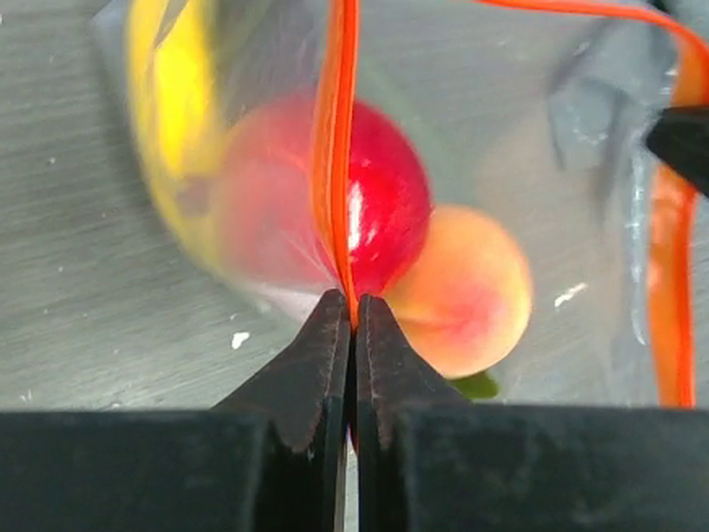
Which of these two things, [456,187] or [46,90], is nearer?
[46,90]

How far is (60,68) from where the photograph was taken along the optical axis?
1.013 feet

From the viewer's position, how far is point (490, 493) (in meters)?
0.033

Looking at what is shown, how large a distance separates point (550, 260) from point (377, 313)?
1.109 ft

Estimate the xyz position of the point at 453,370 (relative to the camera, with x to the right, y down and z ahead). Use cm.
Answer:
(3.9, 4.1, 25.1)

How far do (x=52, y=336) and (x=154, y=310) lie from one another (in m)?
0.049

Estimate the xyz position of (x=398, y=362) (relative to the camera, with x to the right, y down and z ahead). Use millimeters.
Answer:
(7, 15, 101)

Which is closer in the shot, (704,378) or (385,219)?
(385,219)

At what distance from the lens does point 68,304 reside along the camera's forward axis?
1.030 ft

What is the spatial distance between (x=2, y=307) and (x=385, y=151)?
209 mm

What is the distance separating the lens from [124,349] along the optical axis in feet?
1.067

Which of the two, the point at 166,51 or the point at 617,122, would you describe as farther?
the point at 617,122

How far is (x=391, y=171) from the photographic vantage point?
0.206m

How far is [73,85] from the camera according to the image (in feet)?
1.021

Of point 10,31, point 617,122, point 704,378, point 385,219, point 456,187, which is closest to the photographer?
point 385,219

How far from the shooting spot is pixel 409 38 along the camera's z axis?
0.392 metres

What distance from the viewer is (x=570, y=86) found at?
1.441 feet

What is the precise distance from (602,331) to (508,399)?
3.72 inches

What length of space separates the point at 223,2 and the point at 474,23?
168mm

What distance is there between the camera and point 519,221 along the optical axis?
42.8cm

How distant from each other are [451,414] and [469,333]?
22.1 centimetres

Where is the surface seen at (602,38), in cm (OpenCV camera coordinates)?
(17.8, -16.3, 44.4)

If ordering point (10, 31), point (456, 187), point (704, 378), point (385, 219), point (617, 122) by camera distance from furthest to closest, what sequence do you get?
point (704, 378) → point (617, 122) → point (456, 187) → point (10, 31) → point (385, 219)
